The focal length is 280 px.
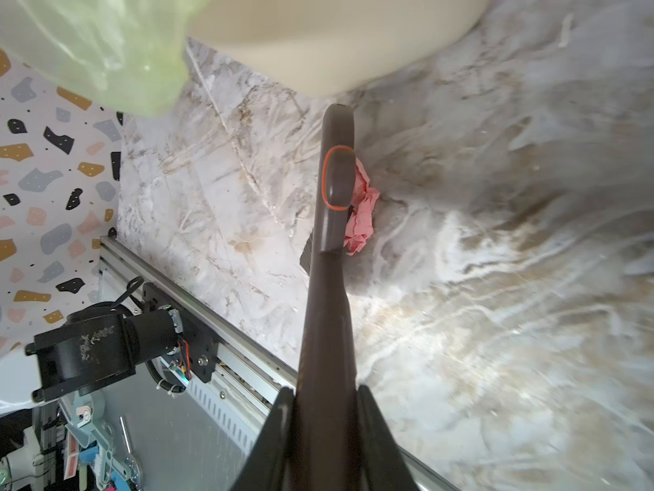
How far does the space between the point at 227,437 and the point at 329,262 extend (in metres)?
0.35

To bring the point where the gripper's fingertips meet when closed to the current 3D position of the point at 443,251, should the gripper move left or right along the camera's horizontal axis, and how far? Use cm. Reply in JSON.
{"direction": "right", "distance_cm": 9.2}

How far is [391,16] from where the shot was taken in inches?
6.00

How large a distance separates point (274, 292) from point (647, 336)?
28.8 cm

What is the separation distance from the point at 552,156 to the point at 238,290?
327mm

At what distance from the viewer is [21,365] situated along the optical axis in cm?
28.6

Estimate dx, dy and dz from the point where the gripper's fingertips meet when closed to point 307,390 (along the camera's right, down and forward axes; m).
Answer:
(-0.004, -0.008, -0.010)

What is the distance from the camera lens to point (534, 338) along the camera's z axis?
0.19 m

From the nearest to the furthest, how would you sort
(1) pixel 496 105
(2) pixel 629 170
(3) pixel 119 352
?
1. (2) pixel 629 170
2. (1) pixel 496 105
3. (3) pixel 119 352

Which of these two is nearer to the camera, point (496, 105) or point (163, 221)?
point (496, 105)

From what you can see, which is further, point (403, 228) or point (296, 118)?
point (296, 118)

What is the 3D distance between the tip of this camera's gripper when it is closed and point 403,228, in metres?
0.16

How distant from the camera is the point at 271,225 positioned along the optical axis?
0.31 metres

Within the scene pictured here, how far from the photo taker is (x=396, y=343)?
239 mm

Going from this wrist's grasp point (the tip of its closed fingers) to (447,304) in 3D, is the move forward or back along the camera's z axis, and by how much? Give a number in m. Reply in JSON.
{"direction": "forward", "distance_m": 0.120}

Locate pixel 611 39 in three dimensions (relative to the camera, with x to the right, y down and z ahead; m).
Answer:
(0.163, -0.110, 0.158)

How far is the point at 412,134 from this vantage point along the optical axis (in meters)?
0.22

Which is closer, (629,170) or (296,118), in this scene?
(629,170)

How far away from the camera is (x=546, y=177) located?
0.18 meters

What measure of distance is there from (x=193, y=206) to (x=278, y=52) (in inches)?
11.15

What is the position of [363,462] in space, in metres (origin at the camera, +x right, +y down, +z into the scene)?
(0.009, 0.048, 0.065)

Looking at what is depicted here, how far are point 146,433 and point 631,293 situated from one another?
0.69 m

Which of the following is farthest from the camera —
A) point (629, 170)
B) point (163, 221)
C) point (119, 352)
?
point (163, 221)

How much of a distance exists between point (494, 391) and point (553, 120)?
0.577ft

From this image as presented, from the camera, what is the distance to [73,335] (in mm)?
304

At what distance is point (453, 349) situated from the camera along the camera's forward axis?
0.702ft

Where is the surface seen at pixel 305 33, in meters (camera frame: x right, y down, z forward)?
(-0.012, -0.110, 0.151)
